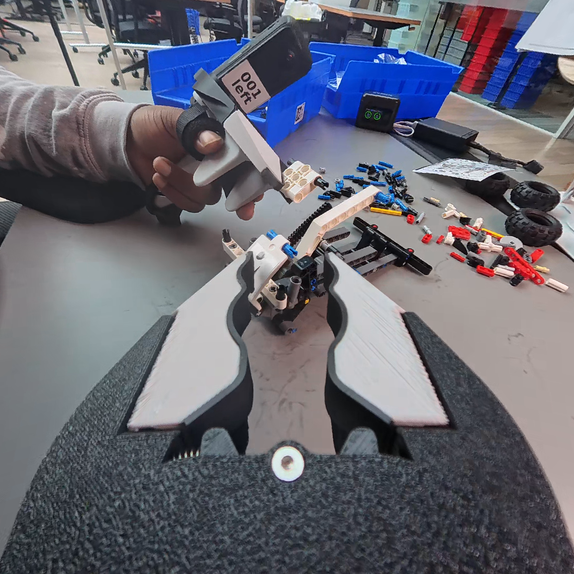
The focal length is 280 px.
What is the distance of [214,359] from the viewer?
78 mm

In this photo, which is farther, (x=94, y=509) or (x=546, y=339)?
(x=546, y=339)

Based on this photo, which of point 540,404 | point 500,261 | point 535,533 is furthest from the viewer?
point 500,261

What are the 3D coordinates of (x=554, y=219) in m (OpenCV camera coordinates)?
(0.320, -0.081, 0.329)

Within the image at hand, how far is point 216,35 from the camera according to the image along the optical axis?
132.98 inches

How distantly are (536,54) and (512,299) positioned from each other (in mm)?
5162

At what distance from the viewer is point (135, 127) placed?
24.7cm

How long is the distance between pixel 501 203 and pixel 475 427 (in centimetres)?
46.4

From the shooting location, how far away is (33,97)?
265 millimetres

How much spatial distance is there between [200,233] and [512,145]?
3.579 metres

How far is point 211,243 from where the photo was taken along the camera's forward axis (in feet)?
0.957

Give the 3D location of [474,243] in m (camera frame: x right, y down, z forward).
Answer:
(0.215, -0.050, 0.317)

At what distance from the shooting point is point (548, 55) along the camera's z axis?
132.90 inches

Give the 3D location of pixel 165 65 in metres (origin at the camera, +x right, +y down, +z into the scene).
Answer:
(-0.192, -0.354, 0.446)

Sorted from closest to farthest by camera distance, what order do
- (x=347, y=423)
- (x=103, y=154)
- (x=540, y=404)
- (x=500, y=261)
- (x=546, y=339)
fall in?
(x=347, y=423) → (x=540, y=404) → (x=546, y=339) → (x=103, y=154) → (x=500, y=261)

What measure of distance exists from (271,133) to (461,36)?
5.569 m

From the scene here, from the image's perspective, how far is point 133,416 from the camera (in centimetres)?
6.4

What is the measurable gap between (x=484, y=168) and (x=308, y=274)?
1.327ft

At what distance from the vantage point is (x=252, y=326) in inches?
8.89

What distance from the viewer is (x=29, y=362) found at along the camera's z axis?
19.2 cm

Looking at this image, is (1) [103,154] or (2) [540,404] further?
(1) [103,154]

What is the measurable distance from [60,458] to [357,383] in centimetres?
6.5

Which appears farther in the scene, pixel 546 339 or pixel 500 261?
pixel 500 261
